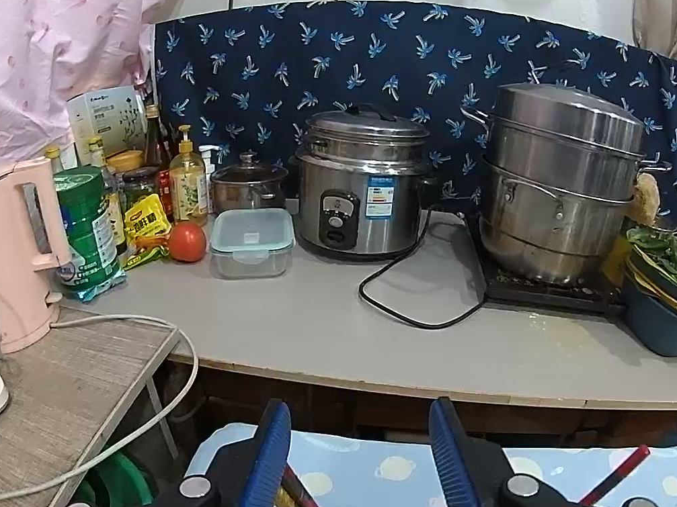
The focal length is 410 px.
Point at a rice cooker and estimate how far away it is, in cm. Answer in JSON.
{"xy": [364, 183], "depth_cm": 69.0}
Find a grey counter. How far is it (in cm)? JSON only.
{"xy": [425, 348], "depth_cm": 57.3}
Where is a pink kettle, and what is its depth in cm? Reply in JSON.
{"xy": [5, 254], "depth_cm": 39.3}
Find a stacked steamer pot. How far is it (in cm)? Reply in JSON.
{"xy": [563, 180], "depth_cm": 56.3}
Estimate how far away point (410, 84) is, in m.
0.848
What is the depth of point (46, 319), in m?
0.481
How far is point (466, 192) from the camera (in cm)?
101.8
